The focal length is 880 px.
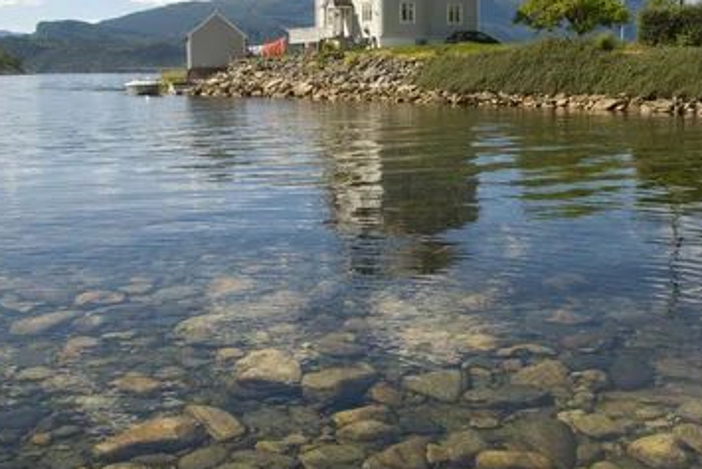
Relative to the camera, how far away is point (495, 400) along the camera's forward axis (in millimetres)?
4826

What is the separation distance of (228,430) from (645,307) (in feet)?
11.0

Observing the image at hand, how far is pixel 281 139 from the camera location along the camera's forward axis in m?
24.6

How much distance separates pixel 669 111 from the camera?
122 ft

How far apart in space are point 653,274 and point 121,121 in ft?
101

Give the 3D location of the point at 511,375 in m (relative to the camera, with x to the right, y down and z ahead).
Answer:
(0.95, 0.83, 5.18)

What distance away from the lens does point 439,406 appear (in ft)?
15.7

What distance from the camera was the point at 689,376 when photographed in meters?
4.99

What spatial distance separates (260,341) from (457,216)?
5287 mm

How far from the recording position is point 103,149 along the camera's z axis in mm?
21943

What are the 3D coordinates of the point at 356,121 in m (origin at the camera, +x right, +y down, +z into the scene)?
(0.23, -4.22, 32.81)

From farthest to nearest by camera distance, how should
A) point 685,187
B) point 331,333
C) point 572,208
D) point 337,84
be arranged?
point 337,84 → point 685,187 → point 572,208 → point 331,333

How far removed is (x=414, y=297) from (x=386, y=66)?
2041 inches

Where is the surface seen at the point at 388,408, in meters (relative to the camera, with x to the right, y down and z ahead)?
(0.21, 0.92, 4.77)

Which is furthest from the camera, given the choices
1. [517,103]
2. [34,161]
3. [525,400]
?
[517,103]

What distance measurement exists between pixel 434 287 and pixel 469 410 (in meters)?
2.48

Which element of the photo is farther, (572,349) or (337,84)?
(337,84)

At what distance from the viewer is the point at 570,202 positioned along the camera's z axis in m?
11.7

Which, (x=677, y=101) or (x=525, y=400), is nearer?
(x=525, y=400)

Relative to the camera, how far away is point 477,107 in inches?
1747

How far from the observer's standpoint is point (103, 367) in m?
5.51

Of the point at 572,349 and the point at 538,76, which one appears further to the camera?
the point at 538,76

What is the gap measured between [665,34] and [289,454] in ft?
146
